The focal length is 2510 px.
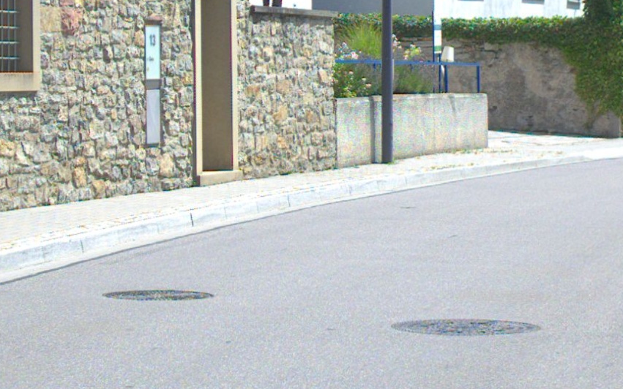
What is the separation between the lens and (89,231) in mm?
20415

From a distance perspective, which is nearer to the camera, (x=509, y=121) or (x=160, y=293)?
(x=160, y=293)

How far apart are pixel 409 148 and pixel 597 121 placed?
13.2m

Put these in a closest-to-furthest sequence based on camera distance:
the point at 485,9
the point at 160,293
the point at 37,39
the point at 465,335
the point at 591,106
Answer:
the point at 465,335, the point at 160,293, the point at 37,39, the point at 591,106, the point at 485,9

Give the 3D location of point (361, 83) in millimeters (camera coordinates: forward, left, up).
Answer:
(31855, -634, 1399)

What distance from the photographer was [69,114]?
22605 millimetres

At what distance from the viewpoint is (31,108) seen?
21828 millimetres

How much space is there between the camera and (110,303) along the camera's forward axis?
1570cm

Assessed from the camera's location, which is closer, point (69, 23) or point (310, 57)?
point (69, 23)

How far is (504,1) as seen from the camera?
50.7m

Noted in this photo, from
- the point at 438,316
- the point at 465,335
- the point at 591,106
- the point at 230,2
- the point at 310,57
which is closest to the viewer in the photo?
the point at 465,335

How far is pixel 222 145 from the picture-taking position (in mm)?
26919

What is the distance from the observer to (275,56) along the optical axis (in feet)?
91.1

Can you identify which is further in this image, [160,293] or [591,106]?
[591,106]

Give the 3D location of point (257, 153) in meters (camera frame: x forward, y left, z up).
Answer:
(27.21, 0.59, 0.43)

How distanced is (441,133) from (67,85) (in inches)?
508

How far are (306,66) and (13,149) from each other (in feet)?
26.2

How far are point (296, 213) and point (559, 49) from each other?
2102 centimetres

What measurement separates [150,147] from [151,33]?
111 centimetres

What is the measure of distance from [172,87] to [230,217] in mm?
2373

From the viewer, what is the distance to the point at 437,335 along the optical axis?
14221 mm

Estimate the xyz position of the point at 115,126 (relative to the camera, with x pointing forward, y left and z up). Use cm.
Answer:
(2370, 185, 64)

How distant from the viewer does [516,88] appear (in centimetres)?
4528
